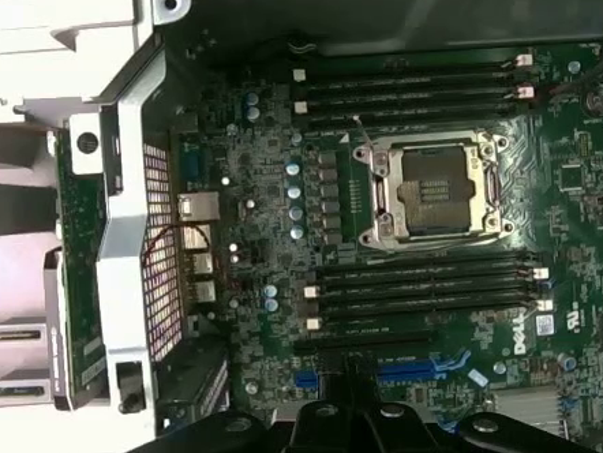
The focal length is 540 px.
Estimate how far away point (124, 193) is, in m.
0.219
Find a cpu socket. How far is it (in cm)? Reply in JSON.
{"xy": [434, 194], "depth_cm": 35.4}
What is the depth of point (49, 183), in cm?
36.5
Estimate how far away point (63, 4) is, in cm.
20.4
